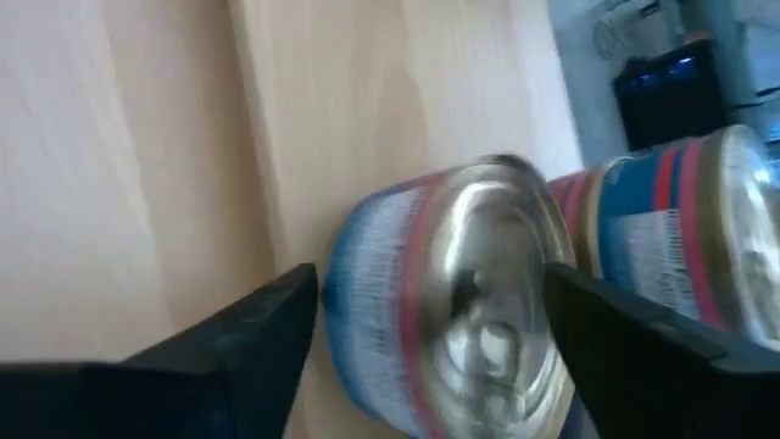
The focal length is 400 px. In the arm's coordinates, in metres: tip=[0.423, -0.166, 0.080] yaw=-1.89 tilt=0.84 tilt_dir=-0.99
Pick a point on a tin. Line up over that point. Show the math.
Tin: pixel (689, 211)
Going straight down, the gripper lands at: (417, 286)
Gap right in the image ≈ 0.116 m
Gap up in the image ≈ 0.034 m
Image right, in the arm's axes = (cos(yaw), sin(yaw)) = (cos(-1.89), sin(-1.89)) = (-0.314, -0.949)
Image up, in the arm's axes = (-sin(yaw), cos(yaw)) = (0.949, -0.314)
Move = gap right · image right + gap up · image up = 0.116 · (-0.314, -0.949) + 0.034 · (0.949, -0.314) = (-0.004, -0.121) m
Target = tip + move = (0.423, -0.166) + (-0.004, -0.121) = (0.419, -0.287) m
Distance to move = √((-0.004)² + (-0.121)²) = 0.121 m
Lined up before moving (within 0.02 m)? 0.121 ≥ 0.02, so no
